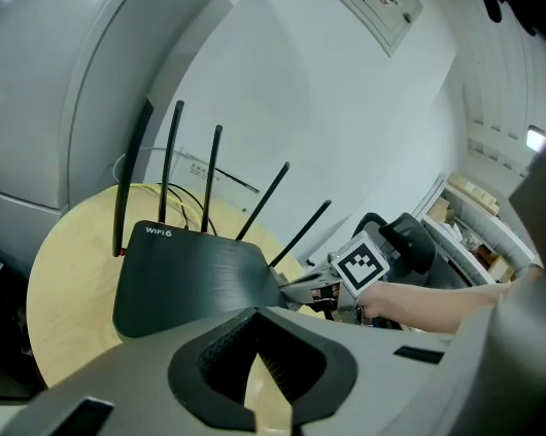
What's the distance from my viewpoint to the spot at (351, 229)? -> 892 mm
If you measured from the camera, would the router at (194, 278) or the spot at (317, 139) be closer? -> the router at (194, 278)
From this vantage point, how far off is the spot at (364, 225)? -> 767 mm
